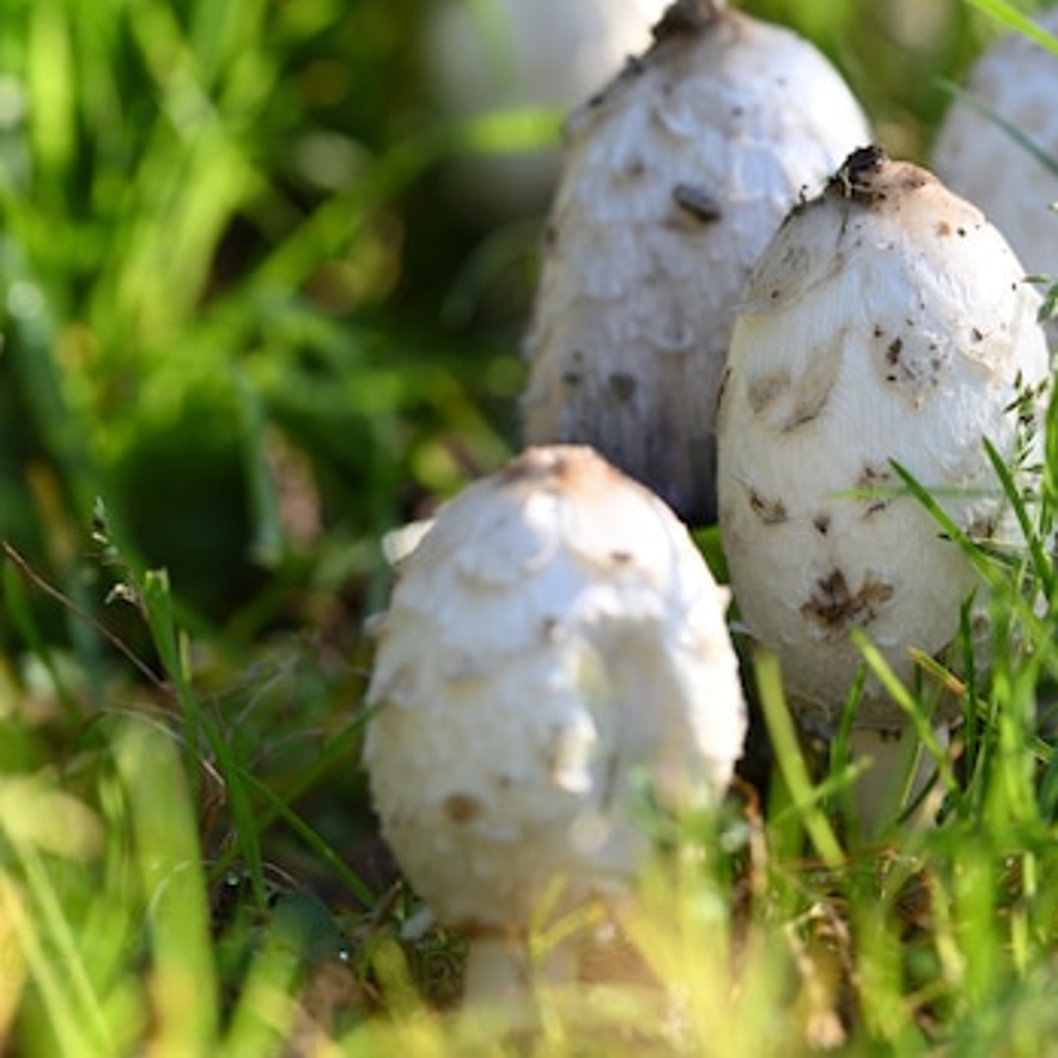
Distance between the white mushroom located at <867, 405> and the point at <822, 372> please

Around 0.3 inches, point to point.

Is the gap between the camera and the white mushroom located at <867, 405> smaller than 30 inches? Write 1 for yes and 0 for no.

1

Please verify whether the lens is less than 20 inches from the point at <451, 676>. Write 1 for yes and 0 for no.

1

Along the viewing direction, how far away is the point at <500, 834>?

About 17.4 inches from the camera.

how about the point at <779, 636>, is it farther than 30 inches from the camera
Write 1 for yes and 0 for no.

0

